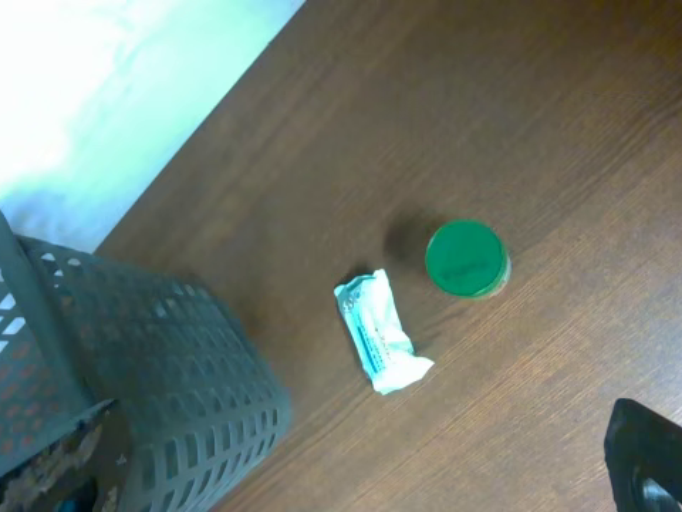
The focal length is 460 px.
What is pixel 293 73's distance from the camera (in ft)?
1.93

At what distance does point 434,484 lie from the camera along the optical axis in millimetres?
453

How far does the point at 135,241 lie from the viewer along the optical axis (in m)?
0.66

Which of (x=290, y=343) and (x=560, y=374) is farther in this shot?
(x=290, y=343)

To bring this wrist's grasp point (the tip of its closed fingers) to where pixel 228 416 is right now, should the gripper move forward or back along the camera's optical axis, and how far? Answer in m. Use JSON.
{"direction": "forward", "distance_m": 0.303}

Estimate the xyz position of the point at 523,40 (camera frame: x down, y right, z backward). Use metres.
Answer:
(-0.227, 0.193, -0.471)

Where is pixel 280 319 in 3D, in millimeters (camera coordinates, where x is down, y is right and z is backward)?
(74, -70, -548)

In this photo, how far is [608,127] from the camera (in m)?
0.43

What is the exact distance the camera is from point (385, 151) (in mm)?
520

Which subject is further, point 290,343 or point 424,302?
point 290,343

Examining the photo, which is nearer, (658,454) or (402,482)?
(658,454)

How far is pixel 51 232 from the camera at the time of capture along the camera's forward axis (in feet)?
2.04

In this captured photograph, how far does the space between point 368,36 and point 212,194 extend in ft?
0.92

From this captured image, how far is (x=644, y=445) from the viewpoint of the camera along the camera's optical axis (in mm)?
77

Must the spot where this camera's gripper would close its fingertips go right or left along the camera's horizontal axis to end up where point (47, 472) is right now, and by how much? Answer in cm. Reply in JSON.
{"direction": "left", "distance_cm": 5.1}

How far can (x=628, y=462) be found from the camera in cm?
8.2

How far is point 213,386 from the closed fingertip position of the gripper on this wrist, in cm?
34.8

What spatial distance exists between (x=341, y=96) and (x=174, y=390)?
0.37 meters

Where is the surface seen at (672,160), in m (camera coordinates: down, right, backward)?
(-0.088, 0.305, -0.400)

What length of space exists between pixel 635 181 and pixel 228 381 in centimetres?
42.6

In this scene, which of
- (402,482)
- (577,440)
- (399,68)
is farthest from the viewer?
(399,68)

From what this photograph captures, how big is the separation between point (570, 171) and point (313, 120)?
300 mm

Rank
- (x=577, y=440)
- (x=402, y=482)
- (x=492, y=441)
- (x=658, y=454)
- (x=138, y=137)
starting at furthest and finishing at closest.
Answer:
(x=138, y=137)
(x=402, y=482)
(x=492, y=441)
(x=577, y=440)
(x=658, y=454)

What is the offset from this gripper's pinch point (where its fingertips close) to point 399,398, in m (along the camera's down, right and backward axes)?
(0.114, 0.056, -0.383)

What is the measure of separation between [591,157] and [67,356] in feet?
1.50

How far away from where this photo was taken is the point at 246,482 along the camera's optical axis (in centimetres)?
53.9

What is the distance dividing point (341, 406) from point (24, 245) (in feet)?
1.07
